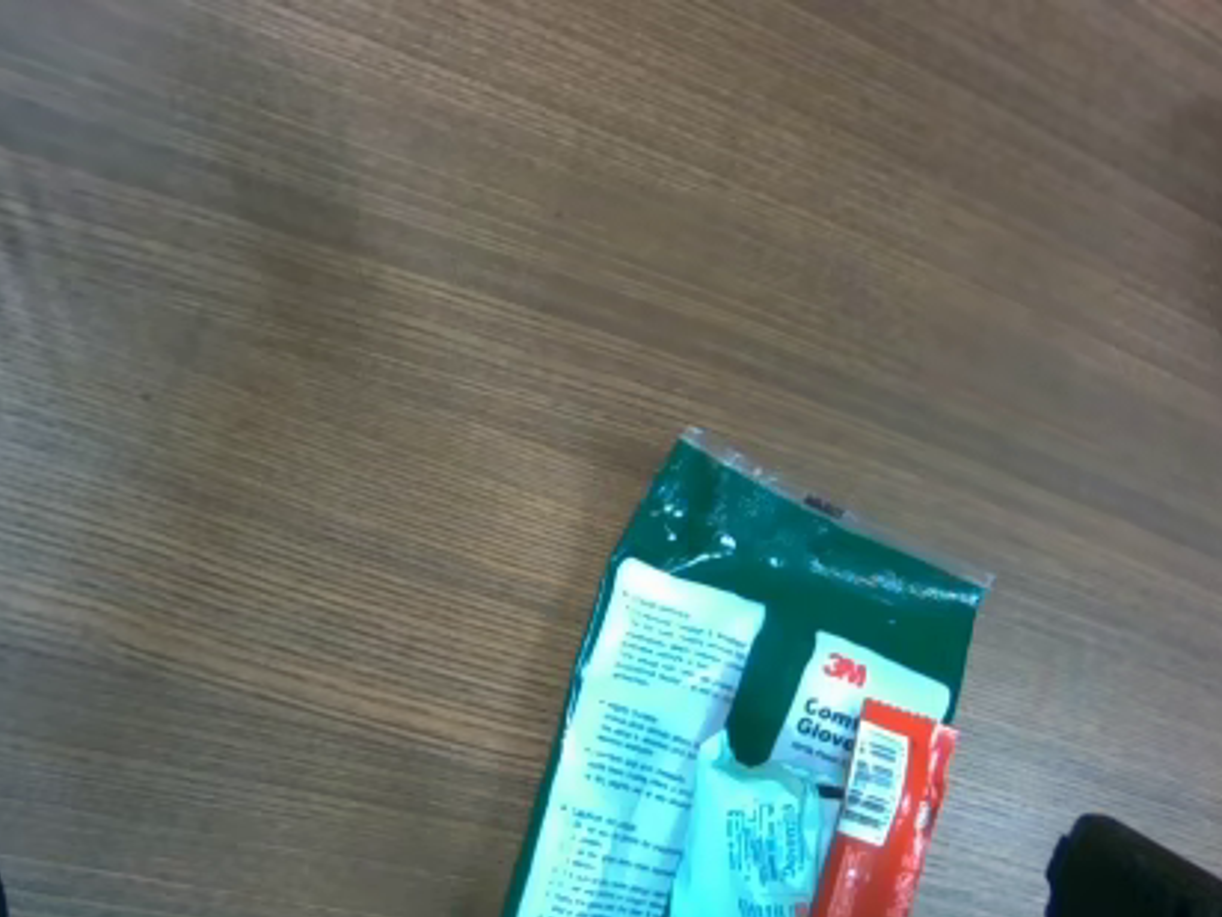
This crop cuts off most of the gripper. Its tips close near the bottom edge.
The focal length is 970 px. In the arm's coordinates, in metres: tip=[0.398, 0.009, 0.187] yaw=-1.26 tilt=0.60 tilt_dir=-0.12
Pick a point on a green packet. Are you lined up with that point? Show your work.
Green packet: pixel (772, 618)
Going straight down, the gripper lands at: (360, 699)
Offset right in the picture ≈ 0.131 m
Offset up in the picture ≈ 0.025 m
Picture right, in the arm's axes = (cos(yaw), sin(yaw)) = (cos(-1.26), sin(-1.26)) = (0.306, -0.952)
Picture up, in the arm's axes = (-sin(yaw), cos(yaw)) = (0.952, 0.306)
Move = offset right × picture right + offset up × picture up = 0.131 × (0.306, -0.952) + 0.025 × (0.952, 0.306) = (0.064, -0.117) m
New position = tip + move = (0.398, 0.009) + (0.064, -0.117) = (0.462, -0.108) m
Length of the move = √(0.064² + (-0.117)²) = 0.133 m
Lined up (within 0.02 m)? 0.133 ≥ 0.02, so no
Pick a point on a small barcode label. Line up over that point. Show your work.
Small barcode label: pixel (879, 767)
Going straight down, the gripper lands at: (360, 699)
Offset right in the picture ≈ 0.145 m
Offset up in the picture ≈ -0.017 m
Picture right, in the arm's axes = (cos(yaw), sin(yaw)) = (cos(-1.26), sin(-1.26)) = (0.306, -0.952)
Picture up, in the arm's axes = (-sin(yaw), cos(yaw)) = (0.952, 0.306)
Move = offset right × picture right + offset up × picture up = 0.145 × (0.306, -0.952) + (-0.017) × (0.952, 0.306) = (0.028, -0.143) m
New position = tip + move = (0.398, 0.009) + (0.028, -0.143) = (0.426, -0.134) m
Length of the move = √(0.028² + (-0.143)²) = 0.146 m
Lined up to begin with (within 0.02 m)? 0.146 ≥ 0.02, so no
